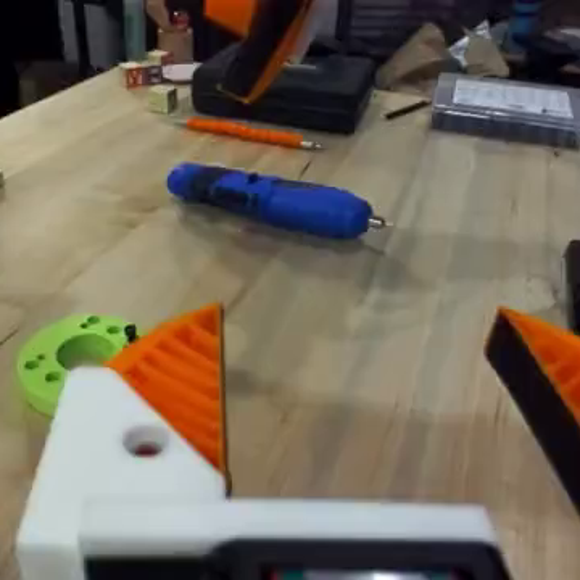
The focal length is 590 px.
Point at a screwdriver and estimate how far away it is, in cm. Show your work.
Position in the image: (319, 210)
Edges: (167, 179), (388, 224)
Apparent size = sqrt((388 - 167)^2 + (224 - 179)^2) = 226 px
True size: about 22.5 cm
Distance = focal length * true size / apparent size = 590 * 22.5 / 226 = 58.7 cm
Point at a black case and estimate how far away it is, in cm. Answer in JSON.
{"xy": [316, 95], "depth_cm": 75.4}
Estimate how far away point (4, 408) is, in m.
0.379
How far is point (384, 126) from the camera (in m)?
0.808
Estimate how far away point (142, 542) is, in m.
0.099
